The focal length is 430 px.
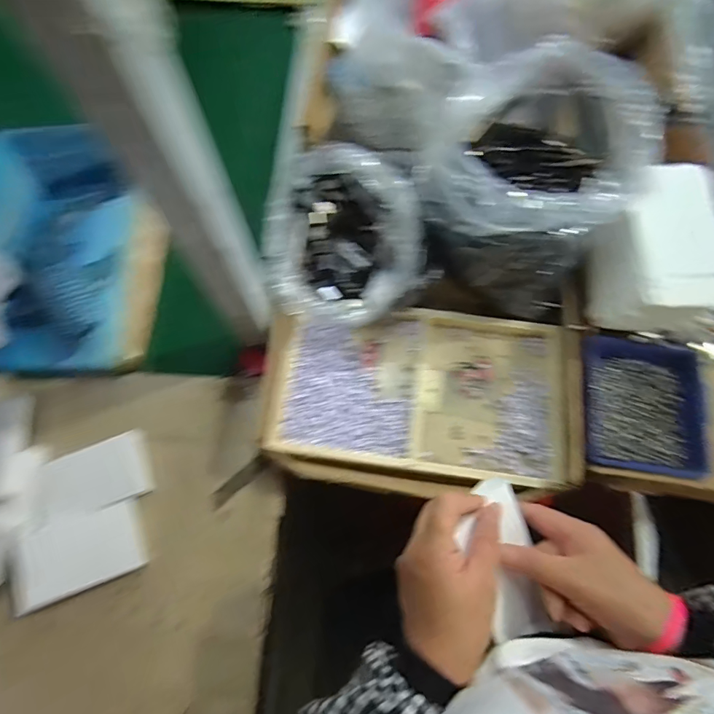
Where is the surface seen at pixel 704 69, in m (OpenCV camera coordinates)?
(0.387, -0.320, 0.479)

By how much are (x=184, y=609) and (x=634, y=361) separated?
56.7cm

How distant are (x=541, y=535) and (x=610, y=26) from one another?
59.6 cm

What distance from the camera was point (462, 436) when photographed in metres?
0.500

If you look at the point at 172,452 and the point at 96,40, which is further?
the point at 96,40

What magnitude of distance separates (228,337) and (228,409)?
0.089 metres

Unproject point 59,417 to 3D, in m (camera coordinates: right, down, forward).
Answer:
(-0.355, 0.073, 0.514)

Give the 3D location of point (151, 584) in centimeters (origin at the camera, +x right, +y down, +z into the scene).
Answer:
(-22.2, 24.6, 46.5)

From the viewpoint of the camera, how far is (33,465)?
1.605 ft

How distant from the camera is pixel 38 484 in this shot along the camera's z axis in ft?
1.592

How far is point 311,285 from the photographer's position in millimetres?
512

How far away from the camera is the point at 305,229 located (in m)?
0.534

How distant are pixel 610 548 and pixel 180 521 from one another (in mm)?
423

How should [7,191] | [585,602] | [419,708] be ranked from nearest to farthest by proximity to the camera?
[419,708]
[585,602]
[7,191]

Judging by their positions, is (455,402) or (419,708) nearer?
(419,708)

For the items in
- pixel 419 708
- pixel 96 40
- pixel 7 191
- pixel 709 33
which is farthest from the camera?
pixel 96 40

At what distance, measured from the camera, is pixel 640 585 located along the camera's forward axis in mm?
296

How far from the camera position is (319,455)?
481mm

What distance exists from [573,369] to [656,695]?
33.1cm

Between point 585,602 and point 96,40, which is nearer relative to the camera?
point 585,602

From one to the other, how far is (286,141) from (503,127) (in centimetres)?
31.1

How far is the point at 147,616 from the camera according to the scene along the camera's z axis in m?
0.454

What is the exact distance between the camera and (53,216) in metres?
0.551
